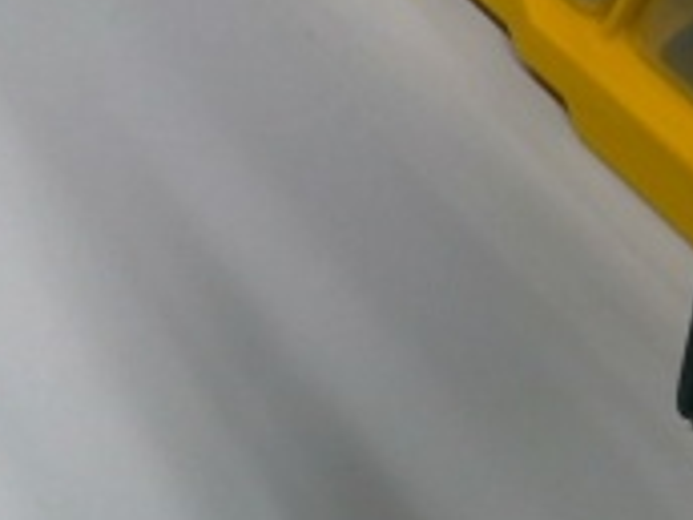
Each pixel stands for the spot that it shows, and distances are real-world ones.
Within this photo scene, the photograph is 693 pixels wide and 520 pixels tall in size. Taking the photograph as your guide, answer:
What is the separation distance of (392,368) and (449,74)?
0.084 meters

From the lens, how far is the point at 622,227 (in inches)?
9.02

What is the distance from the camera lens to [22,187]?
21.6cm

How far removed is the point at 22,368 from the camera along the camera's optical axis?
19.8 centimetres

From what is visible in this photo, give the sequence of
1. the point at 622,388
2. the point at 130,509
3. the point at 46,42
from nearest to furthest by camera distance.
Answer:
the point at 130,509
the point at 622,388
the point at 46,42

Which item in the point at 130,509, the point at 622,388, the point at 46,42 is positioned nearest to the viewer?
the point at 130,509

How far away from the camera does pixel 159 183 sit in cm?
22.0

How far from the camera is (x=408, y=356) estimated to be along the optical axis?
0.210 metres

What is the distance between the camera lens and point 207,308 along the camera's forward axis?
20.9cm

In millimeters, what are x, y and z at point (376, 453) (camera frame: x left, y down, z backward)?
(-6, 42, -200)

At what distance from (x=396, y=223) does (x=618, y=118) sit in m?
0.059

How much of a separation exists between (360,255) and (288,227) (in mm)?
19

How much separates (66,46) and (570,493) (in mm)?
170

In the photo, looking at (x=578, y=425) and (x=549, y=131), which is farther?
(x=549, y=131)

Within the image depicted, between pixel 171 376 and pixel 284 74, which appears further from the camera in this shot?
pixel 284 74

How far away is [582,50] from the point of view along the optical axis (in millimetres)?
221

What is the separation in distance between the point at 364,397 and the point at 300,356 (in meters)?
0.017

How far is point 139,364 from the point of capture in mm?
201

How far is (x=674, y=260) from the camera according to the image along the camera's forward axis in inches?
8.94

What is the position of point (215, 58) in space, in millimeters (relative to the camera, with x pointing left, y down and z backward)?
(36, -56, -237)

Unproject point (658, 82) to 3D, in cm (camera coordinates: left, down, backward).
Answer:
(-7.3, -4.3, -21.8)

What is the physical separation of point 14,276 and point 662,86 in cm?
16.2
